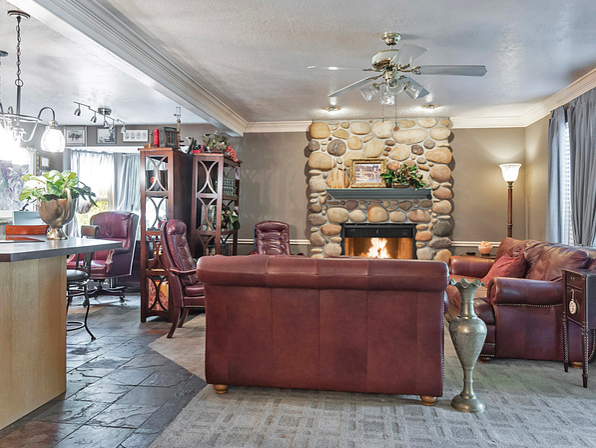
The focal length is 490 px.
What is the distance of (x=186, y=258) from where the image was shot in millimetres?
5120

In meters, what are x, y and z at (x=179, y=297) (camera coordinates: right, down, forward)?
(-1.18, 0.73, 4.88)

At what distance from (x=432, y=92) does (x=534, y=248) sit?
204 cm

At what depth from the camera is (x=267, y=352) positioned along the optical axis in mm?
3127

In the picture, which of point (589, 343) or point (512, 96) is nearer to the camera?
point (589, 343)

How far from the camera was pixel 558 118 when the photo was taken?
538 centimetres

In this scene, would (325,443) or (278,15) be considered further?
(278,15)

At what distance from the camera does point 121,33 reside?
145 inches

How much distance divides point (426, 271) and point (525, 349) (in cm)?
167

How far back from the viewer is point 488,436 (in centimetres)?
252

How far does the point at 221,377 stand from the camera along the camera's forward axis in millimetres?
3194

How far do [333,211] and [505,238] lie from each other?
2357 mm

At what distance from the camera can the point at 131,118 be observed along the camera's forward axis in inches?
277

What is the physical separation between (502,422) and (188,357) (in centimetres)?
251

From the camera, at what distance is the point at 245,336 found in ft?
10.3

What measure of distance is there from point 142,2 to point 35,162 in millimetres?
4962

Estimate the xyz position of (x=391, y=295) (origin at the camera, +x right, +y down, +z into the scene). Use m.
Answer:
(0.58, 0.44, 2.94)

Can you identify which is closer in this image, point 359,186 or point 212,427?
point 212,427

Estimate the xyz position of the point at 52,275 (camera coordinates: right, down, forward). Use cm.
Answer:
(-156, 33, 316)

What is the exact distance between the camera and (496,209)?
22.2 feet

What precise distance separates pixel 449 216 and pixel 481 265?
1.39 metres

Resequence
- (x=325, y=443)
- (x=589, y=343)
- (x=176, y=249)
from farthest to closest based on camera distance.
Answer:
(x=176, y=249) > (x=589, y=343) > (x=325, y=443)

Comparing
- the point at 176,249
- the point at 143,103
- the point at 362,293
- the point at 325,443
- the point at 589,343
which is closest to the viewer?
the point at 325,443
